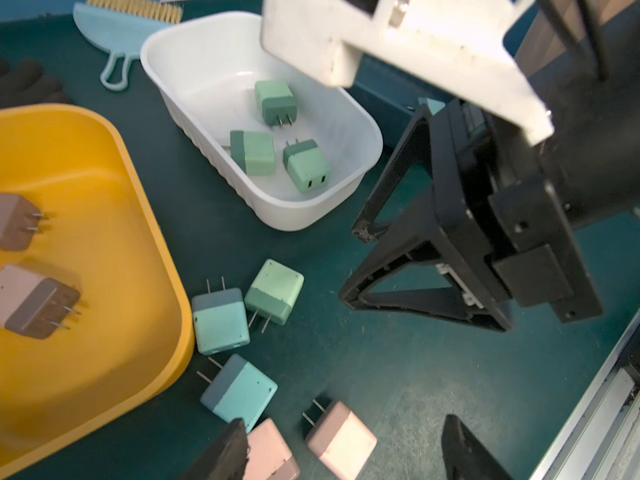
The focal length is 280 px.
Query: Want the yellow bin near x=35, y=392 closer to the image centre? Push it from which side, right or left?
Result: left
Query: Which half of the photo, left or right, would you crop off to get rid of the yellow bin near x=35, y=392?
Result: left
